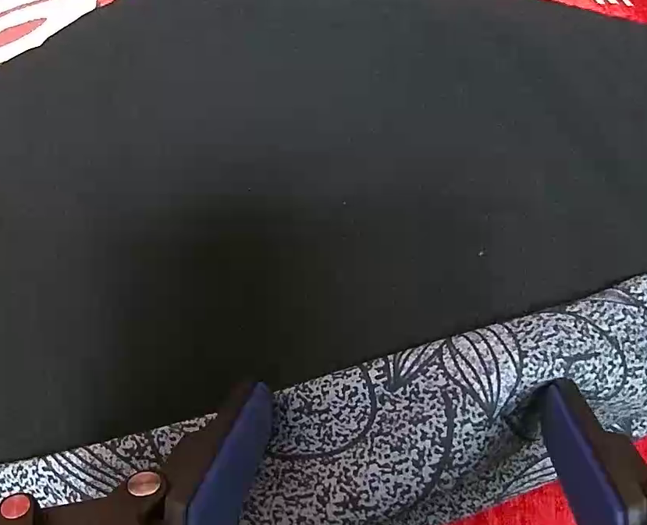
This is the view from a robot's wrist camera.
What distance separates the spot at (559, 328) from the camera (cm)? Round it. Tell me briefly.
Seen from the camera, the spot at (559, 328) lies at a depth of 12 cm.
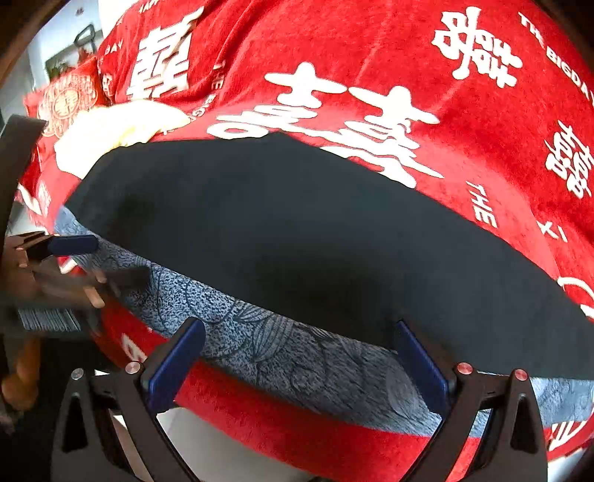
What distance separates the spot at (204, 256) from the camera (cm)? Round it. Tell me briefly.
Seen from the camera, the spot at (204, 256) lies at a depth of 17 cm.
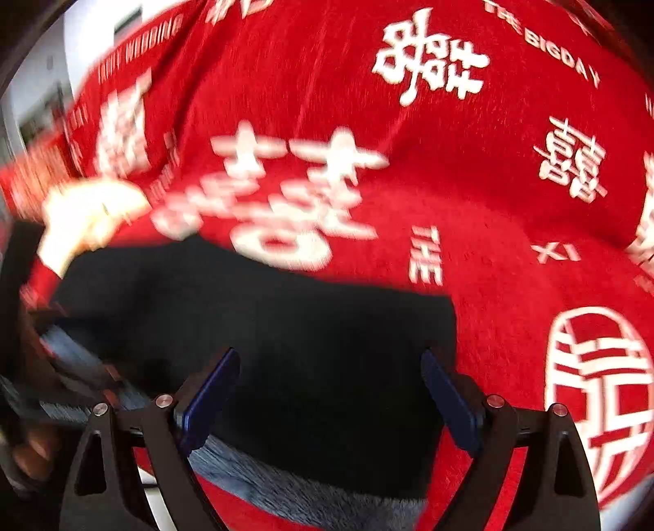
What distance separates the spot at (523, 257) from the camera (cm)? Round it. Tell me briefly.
Seen from the camera, the spot at (523, 257) lies at a depth of 28 cm.
